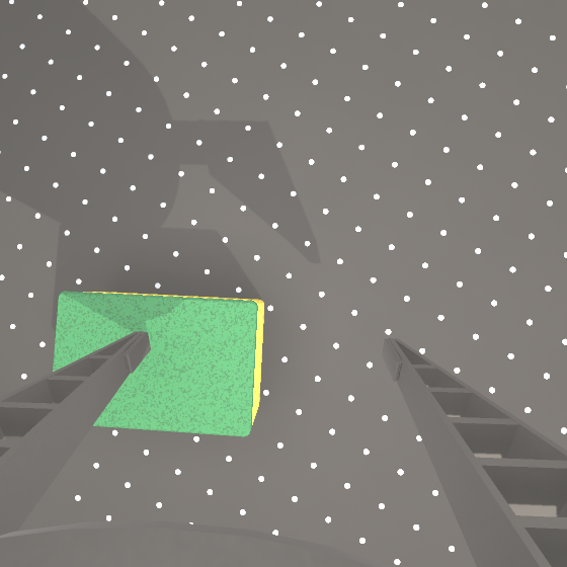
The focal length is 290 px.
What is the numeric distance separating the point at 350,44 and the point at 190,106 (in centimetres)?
9.8

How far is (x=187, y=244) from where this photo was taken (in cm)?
16.3

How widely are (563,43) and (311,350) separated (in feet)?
0.718

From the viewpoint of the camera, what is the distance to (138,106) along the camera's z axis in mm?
168

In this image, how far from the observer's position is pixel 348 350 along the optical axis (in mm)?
157

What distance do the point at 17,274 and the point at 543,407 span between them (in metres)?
0.299

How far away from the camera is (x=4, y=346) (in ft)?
0.542

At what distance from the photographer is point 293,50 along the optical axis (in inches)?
6.49

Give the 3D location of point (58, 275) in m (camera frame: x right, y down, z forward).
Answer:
(-0.129, -0.004, 0.166)

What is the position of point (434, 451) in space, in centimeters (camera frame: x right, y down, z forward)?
(4.1, 4.6, 7.9)

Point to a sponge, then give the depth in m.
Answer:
[179,362], 0.127 m

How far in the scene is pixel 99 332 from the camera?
0.129 metres

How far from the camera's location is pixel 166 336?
12.7 centimetres

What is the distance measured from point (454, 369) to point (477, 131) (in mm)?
131

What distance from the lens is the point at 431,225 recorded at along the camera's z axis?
0.158 metres
